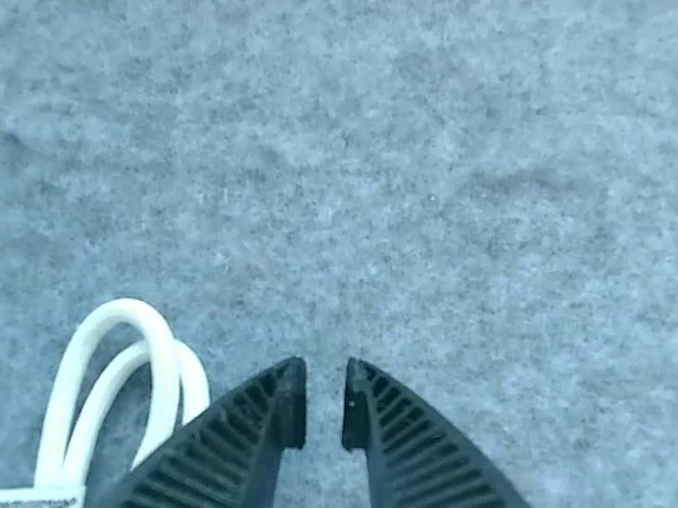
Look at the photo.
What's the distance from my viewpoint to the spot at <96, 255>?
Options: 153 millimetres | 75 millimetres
153 millimetres
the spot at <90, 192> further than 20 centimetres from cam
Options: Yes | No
No
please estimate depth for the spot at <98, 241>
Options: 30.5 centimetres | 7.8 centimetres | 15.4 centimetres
15.4 centimetres
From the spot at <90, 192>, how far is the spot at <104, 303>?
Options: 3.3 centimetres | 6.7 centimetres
3.3 centimetres
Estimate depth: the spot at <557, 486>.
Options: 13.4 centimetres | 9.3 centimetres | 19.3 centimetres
13.4 centimetres
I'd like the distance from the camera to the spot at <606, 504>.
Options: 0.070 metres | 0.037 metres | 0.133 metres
0.133 metres
